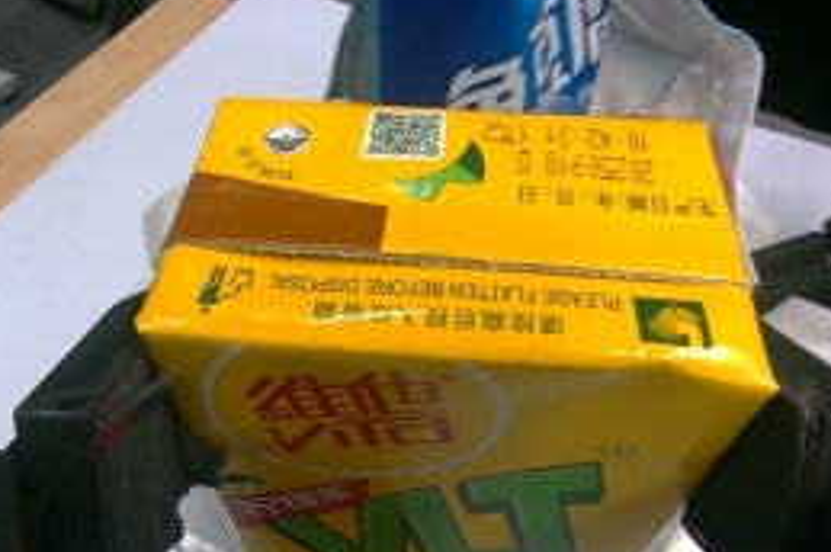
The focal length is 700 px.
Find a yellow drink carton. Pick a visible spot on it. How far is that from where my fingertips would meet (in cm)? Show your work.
Where the fingertips would meet: pixel (416, 355), depth ≈ 11.4 cm
Yellow drink carton: pixel (447, 405), depth ≈ 8.0 cm
Ahead = object depth - fingertip depth = 8.0 - 11.4 = -3.4 cm
Right of the fingertips ≈ 0.1 cm
Down from the fingertips ≈ 0.4 cm
Straight-line distance = √(ahead² + right² + down²) = √((-3.4)² + 0.1² + 0.4²) = 3.4 cm
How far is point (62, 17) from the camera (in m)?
1.632
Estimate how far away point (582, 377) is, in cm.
7.4
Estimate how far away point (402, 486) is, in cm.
9.6
